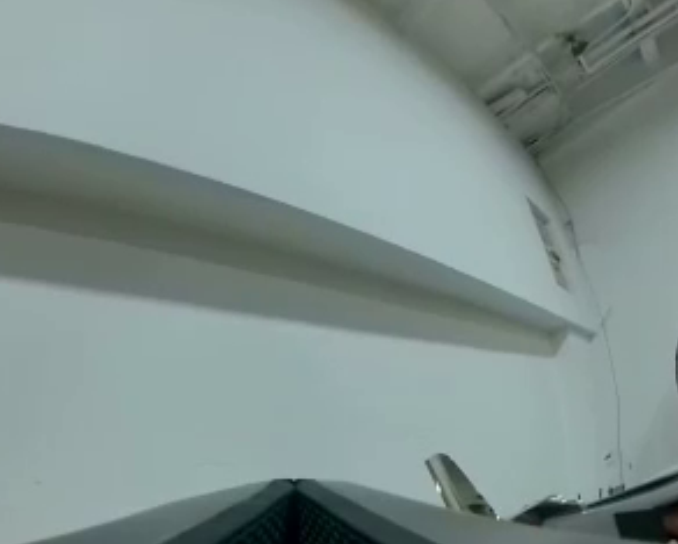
How much farther off is point (138, 52) than point (89, 408)? Give it in inches.
5.1
How far does point (340, 36) lie from the point of view of this shot? Give it in inches.
47.1
please estimate depth for point (277, 345)
Give it in inches.
27.5
Depth comparison between point (556, 426) and point (539, 168): which is farther?
point (539, 168)
Camera-to-point (576, 138) range? Give it in inches.
104.7
